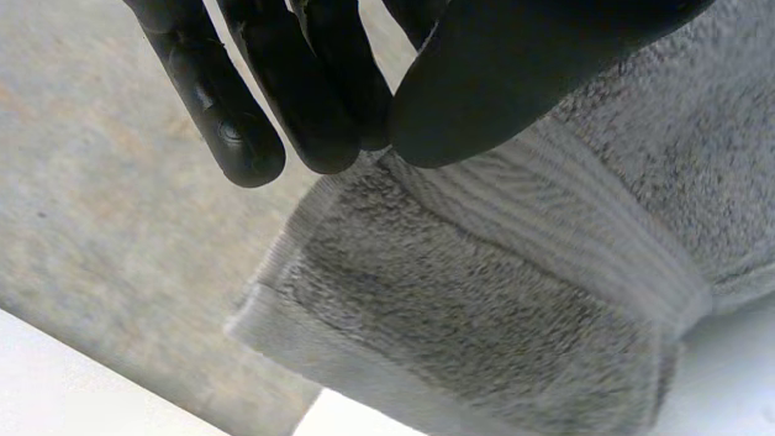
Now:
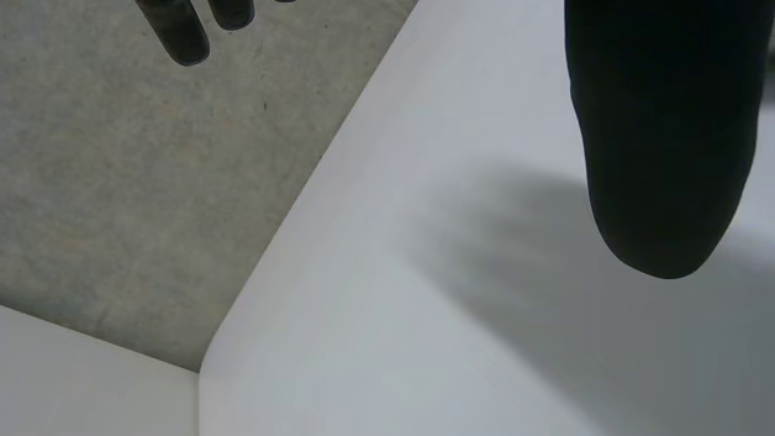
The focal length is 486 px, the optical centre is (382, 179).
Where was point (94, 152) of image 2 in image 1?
[227, 261]
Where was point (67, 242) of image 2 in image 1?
[193, 334]
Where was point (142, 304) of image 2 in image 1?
[242, 393]
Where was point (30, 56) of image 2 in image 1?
[195, 184]
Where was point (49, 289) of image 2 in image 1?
[172, 373]
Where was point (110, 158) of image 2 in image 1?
[239, 267]
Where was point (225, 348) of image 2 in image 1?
out of view
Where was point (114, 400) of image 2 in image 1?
out of view
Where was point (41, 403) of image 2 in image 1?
out of view
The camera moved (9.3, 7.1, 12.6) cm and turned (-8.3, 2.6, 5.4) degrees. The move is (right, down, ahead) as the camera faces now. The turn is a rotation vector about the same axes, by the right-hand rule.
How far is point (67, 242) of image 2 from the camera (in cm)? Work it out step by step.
Same point in image 1: (193, 334)
Lens distortion: small
Corrected for the turn = (193, 334) rotated by (8.3, -2.6, -5.4) degrees = (187, 279)
Disparity in x = 187 − 67 = 120 px
Pixels from centre = 187 − 382 = -195 px
Depth = (focal length × move right − pixels from centre × move ahead) ÷ disparity = (486 × 9.3 − (-195) × 12.6) ÷ 120 = (4519.8 − (-2457)) ÷ 120 = 6976.8 ÷ 120 = 58.1 cm
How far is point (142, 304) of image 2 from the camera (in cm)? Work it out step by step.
Same point in image 1: (242, 393)
Lens distortion: small
Corrected for the turn = (242, 393) rotated by (8.3, -2.6, -5.4) degrees = (243, 328)
Disparity in x = 243 − 142 = 101 px
Pixels from centre = 243 − 382 = -139 px
Depth = (focal length × move right − pixels from centre × move ahead) ÷ disparity = (486 × 9.3 − (-139) × 12.6) ÷ 101 = (4519.8 − (-1751.4)) ÷ 101 = 6271.2 ÷ 101 = 62.1 cm
